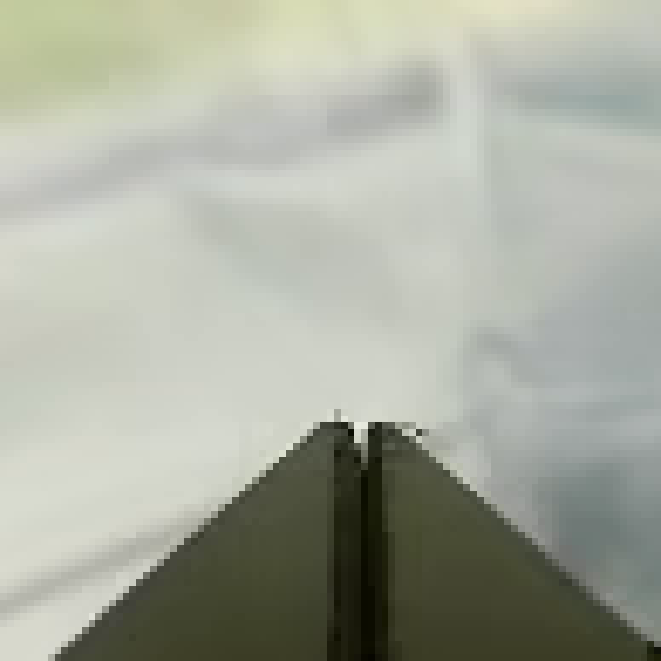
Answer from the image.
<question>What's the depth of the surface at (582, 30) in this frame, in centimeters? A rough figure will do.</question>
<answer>Looks like 37 centimeters.</answer>
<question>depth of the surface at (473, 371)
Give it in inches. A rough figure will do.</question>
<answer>Roughly 14 inches from the viewpoint.</answer>
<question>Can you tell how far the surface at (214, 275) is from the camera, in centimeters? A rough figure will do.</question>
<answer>Estimated at 30 centimeters.</answer>
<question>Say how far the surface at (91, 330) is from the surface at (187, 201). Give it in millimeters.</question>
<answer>I get 30 millimeters.</answer>
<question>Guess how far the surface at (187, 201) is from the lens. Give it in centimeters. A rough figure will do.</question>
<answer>It's 30 centimeters away.</answer>
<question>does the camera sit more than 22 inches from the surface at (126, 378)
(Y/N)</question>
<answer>N.</answer>
